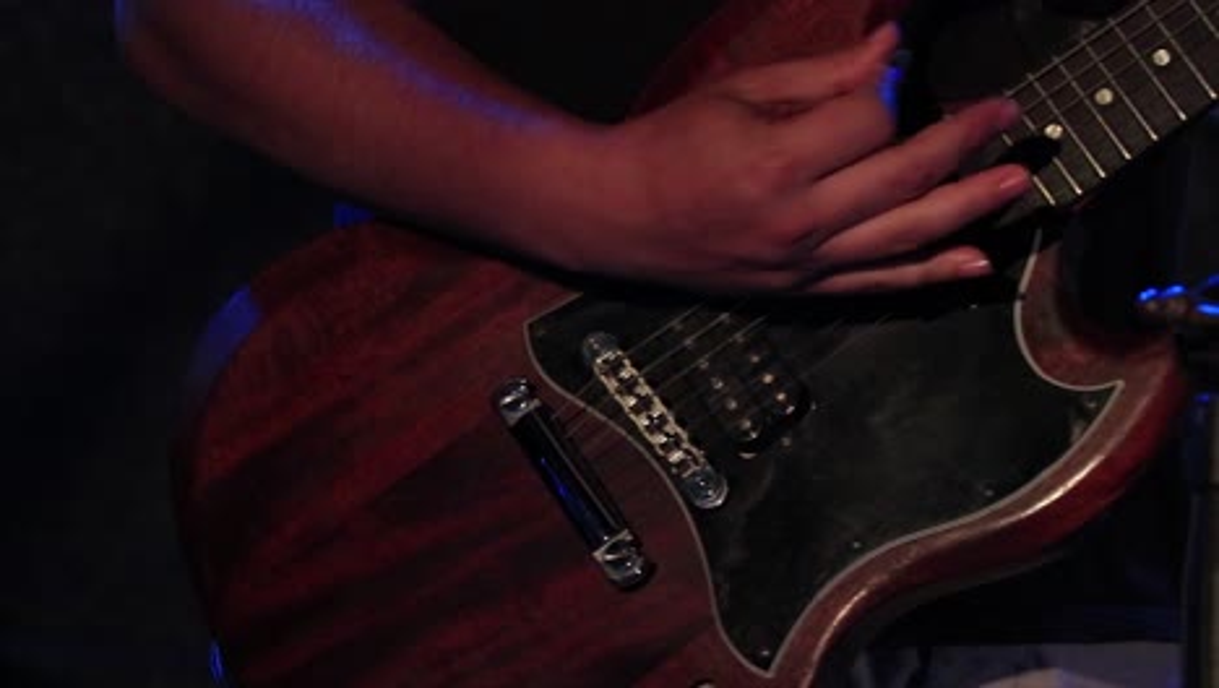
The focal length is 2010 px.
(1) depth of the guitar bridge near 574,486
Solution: 88.6 cm
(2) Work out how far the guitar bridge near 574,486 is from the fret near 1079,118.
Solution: 26.7 cm
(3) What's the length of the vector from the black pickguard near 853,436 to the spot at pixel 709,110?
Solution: 16.3 cm
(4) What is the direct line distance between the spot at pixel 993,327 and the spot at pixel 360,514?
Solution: 29.5 cm
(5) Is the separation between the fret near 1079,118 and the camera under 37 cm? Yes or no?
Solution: No
